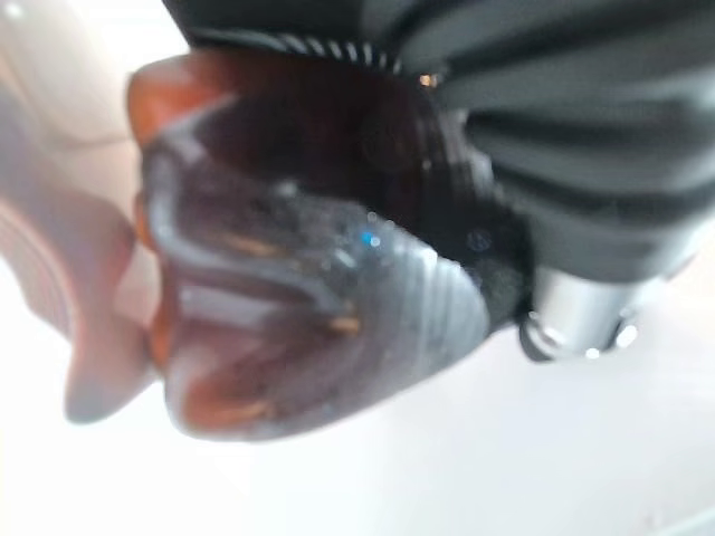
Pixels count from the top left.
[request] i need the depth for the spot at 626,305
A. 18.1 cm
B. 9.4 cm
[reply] B
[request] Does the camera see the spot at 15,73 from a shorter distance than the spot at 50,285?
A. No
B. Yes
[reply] A
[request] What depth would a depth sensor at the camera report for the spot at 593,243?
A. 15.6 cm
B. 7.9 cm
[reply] B
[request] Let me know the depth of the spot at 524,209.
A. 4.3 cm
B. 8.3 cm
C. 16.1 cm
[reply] B
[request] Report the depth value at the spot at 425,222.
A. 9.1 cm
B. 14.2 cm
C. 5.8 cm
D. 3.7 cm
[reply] A
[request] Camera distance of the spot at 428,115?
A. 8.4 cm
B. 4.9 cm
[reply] A
